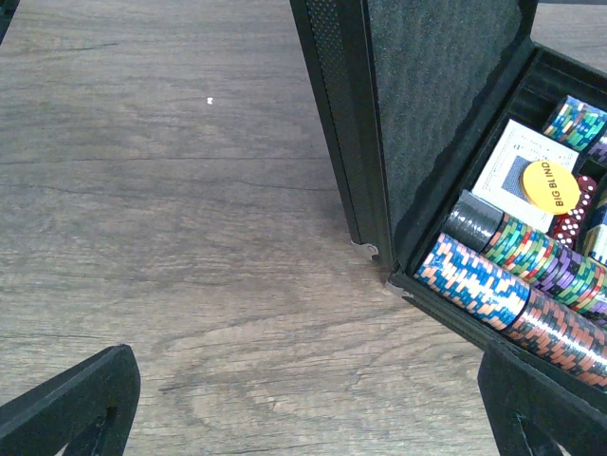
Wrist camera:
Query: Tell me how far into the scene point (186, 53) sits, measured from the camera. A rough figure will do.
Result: 38 centimeters
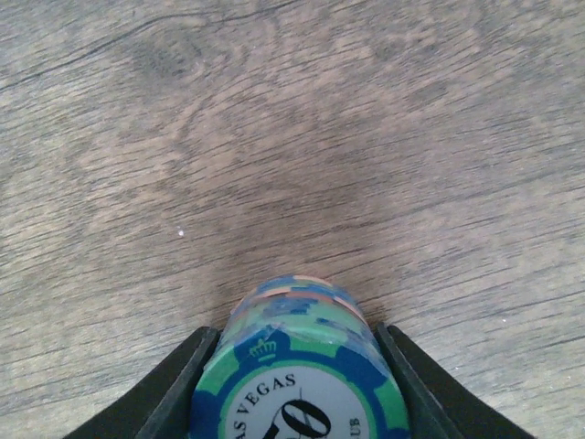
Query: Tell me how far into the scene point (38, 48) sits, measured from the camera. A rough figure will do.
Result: 9 centimeters
